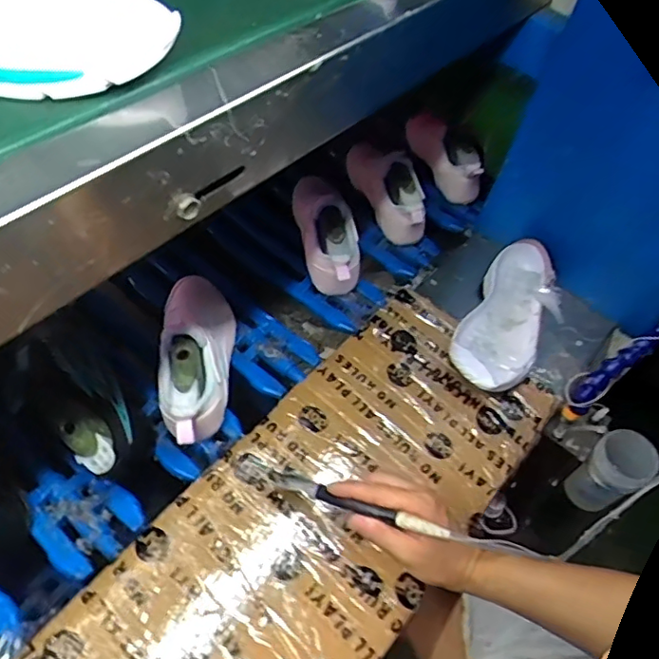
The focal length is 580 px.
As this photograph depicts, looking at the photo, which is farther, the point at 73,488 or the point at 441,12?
the point at 73,488

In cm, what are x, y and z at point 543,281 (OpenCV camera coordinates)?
(28.9, -6.5, 78.4)

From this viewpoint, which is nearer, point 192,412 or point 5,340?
point 5,340

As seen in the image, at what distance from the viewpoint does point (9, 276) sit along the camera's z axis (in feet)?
0.99

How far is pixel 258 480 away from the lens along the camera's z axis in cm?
60.0

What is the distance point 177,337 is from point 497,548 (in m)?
0.38

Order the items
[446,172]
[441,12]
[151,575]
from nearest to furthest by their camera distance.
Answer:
[441,12] < [151,575] < [446,172]

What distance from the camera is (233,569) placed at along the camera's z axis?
1.811ft

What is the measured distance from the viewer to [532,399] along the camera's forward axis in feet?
2.34

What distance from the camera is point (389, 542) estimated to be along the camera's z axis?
0.54m

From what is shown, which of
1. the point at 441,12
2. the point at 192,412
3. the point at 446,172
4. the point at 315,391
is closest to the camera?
the point at 441,12

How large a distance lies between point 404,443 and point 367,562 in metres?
0.14

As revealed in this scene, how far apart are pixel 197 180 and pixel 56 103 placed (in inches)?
3.48

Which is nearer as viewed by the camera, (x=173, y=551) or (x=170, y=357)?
(x=173, y=551)

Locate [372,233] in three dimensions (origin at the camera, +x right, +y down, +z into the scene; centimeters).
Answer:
(6.5, -14.6, 88.1)

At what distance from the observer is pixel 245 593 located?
540 mm

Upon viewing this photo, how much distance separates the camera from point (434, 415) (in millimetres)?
676

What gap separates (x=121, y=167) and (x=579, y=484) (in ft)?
2.33

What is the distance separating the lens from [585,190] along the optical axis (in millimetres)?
772

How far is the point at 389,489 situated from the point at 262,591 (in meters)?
0.15

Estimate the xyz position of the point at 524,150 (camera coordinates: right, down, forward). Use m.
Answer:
(0.252, -0.231, 0.751)

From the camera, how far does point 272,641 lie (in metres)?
0.52

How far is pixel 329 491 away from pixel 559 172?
50.3 centimetres
